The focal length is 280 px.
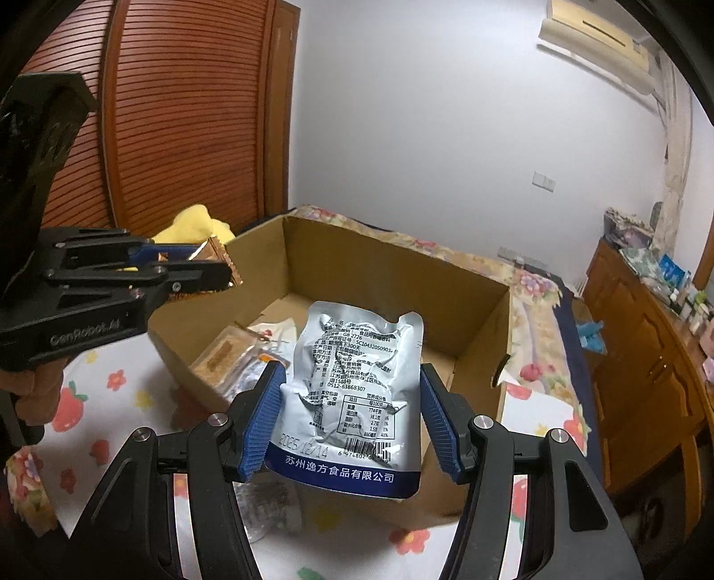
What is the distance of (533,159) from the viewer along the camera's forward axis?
1.365 m

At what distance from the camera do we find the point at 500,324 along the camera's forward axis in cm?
23.1

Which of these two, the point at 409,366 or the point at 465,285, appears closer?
the point at 409,366

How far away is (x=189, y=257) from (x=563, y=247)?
2.219m

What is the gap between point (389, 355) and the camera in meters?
0.116

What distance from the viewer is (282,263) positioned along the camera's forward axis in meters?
0.390

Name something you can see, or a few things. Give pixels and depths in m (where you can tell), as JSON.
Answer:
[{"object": "silver pouch", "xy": [353, 393], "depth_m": 0.104}, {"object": "red slatted door", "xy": [179, 116], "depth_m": 0.637}, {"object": "cloth", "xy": [103, 393]}]

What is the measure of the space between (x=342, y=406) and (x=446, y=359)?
0.268m

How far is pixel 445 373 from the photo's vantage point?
315 millimetres

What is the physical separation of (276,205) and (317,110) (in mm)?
874

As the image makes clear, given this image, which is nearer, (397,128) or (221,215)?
(221,215)

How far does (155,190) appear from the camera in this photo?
68.8 cm

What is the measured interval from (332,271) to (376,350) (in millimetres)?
259

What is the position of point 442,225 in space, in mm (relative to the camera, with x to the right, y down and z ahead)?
(694, -528, 1925)

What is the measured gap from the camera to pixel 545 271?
67.55 inches

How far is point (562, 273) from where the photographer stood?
1653 millimetres

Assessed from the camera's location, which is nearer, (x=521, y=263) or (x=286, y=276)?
(x=286, y=276)

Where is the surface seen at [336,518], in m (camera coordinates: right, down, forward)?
(-0.012, 0.193, 0.180)
